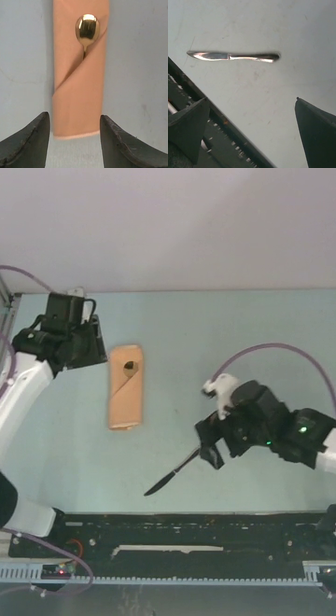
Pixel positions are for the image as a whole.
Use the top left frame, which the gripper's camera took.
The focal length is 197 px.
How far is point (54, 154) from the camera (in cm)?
36.0
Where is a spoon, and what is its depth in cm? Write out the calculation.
Pixel: (88, 28)
Endpoints: (76, 38), (99, 31)
Span in pixels = sqrt((99 - 76)^2 + (38 - 31)^2) = 24 px
Real span ≈ 3.9 cm
Distance = focal length * real span / span in pixels = 197 * 3.9 / 24 = 32.0 cm
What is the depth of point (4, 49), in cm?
31.8
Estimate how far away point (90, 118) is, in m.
0.337
